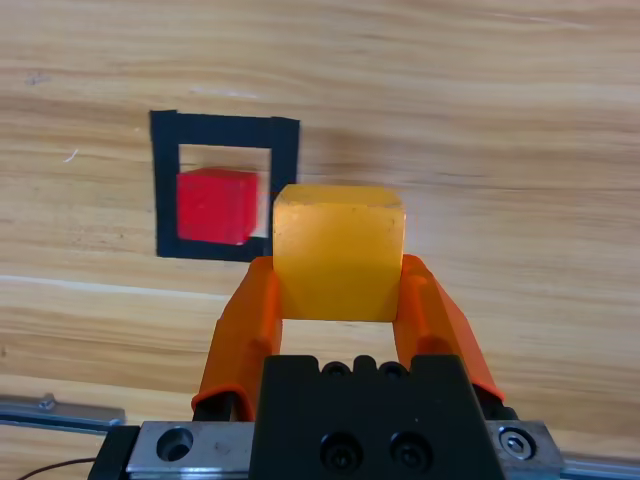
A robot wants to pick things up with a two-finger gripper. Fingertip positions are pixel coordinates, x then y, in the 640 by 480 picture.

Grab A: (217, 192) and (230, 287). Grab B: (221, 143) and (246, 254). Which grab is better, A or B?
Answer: B

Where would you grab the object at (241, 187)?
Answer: [[225, 154], [227, 246]]

